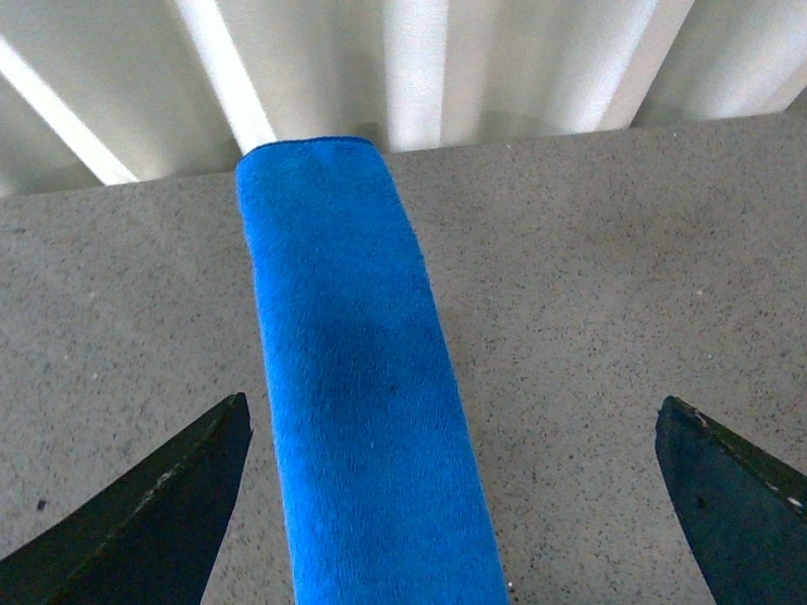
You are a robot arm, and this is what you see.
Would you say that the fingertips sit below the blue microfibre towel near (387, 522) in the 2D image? No.
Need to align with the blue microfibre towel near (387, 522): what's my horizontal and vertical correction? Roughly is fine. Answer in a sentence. The horizontal and vertical correction to target the blue microfibre towel near (387, 522) is 15 mm to the left and 107 mm down.
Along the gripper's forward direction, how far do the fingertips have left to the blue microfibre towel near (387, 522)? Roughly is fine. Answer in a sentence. The forward offset of the blue microfibre towel near (387, 522) from the gripper's fingertips along the gripper's axis is 56 mm.
